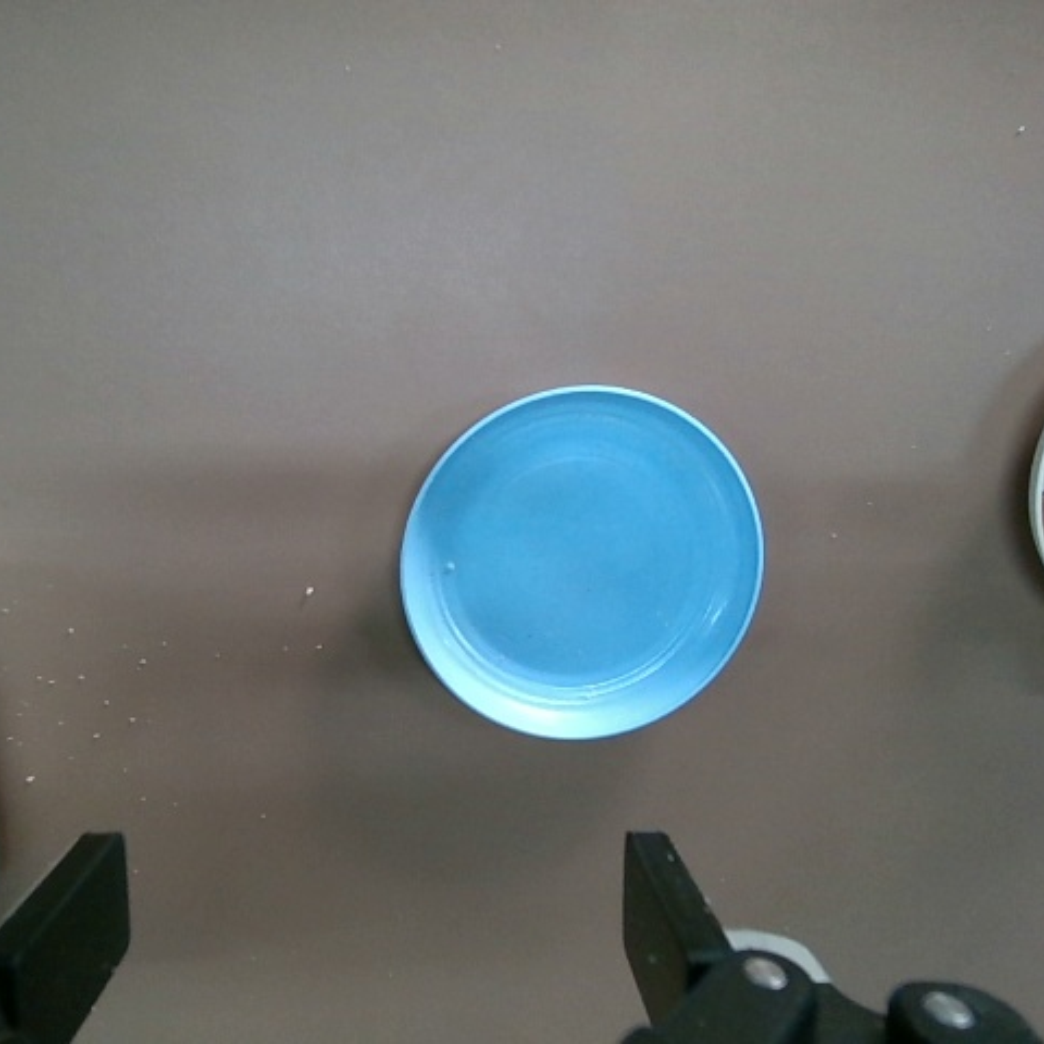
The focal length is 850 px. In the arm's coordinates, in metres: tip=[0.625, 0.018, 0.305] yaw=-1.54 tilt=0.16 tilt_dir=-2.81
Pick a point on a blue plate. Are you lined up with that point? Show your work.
Blue plate: pixel (581, 555)
Spot straight below the gripper: (383, 509)
Offset right in the picture ≈ 0.110 m
Offset up in the picture ≈ -0.029 m
Picture right, in the arm's axes = (cos(yaw), sin(yaw)) = (cos(-1.54), sin(-1.54)) = (0.031, -1.000)
Picture up, in the arm's axes = (-sin(yaw), cos(yaw)) = (1.000, 0.031)
Move = offset right × picture right + offset up × picture up = 0.110 × (0.031, -1.000) + (-0.029) × (1.000, 0.031) = (-0.026, -0.111) m
Target = tip + move = (0.625, 0.018) + (-0.026, -0.111) = (0.599, -0.093) m
Distance to move = √((-0.026)² + (-0.111)²) = 0.114 m
Lined up (within 0.02 m)? 0.114 ≥ 0.02, so no
